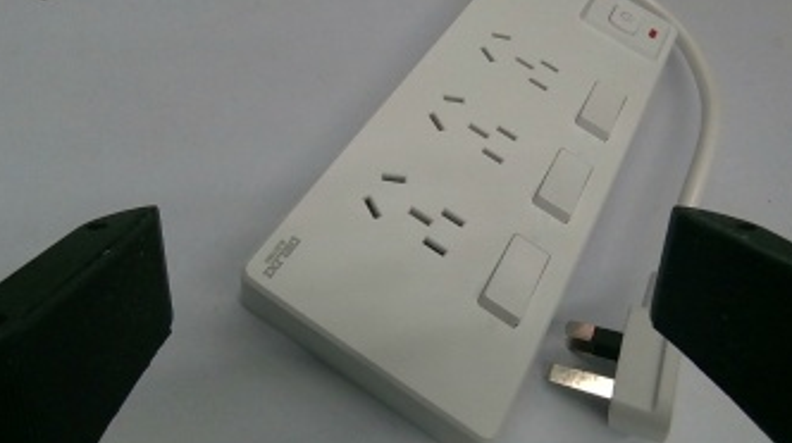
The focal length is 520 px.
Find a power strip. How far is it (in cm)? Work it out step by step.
Location: (468, 191)
Edges: (381, 107), (583, 247)
Span in the image = √((583 − 381)² + (247 − 107)²) = 246 px
True span ≈ 8.4 cm
Depth = focal length × true span ÷ span in the image = 520 × 8.4 ÷ 246 = 17.8 cm
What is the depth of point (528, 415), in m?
0.169
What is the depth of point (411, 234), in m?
0.164
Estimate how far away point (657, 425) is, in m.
0.144
